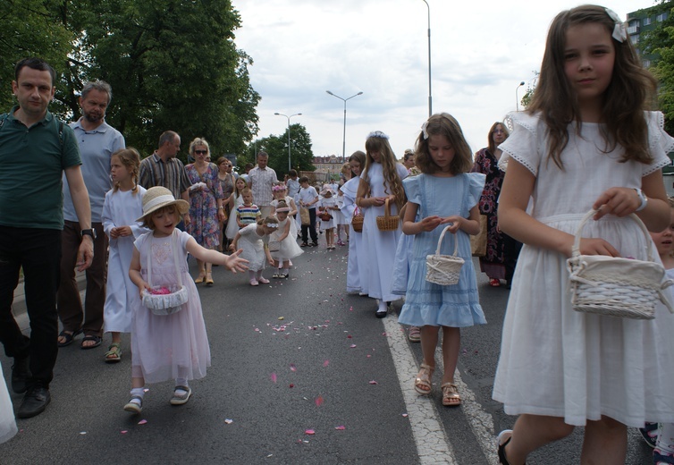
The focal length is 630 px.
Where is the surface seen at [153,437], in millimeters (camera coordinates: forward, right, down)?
(3795, -1099, 1227)

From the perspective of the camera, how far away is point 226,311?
7.79 metres

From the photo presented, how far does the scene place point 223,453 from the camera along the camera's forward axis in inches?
138

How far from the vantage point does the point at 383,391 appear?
4465 millimetres

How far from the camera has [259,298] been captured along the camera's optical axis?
8.80m

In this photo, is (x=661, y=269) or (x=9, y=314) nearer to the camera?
(x=661, y=269)

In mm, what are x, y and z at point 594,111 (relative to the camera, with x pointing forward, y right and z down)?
(2406, 978, -459)

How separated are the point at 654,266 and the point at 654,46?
47546 mm

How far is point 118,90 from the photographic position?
31.5m

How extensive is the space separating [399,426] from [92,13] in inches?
1237

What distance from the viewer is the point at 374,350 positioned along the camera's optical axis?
221 inches

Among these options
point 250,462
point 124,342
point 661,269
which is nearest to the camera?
point 661,269

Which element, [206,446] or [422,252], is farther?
[422,252]

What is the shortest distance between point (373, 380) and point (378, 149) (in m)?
3.24

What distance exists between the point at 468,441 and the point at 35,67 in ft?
12.3

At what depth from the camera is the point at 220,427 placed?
391 cm

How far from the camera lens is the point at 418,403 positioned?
4.18 metres

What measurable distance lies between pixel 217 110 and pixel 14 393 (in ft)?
97.6

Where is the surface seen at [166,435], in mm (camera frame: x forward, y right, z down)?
(3820, -1025, 1225)

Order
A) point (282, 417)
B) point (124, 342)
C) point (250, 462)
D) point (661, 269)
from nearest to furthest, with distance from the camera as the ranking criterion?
point (661, 269) < point (250, 462) < point (282, 417) < point (124, 342)

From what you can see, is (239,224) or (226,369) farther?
(239,224)

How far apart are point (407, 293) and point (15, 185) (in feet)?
9.39

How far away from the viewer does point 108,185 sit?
246 inches
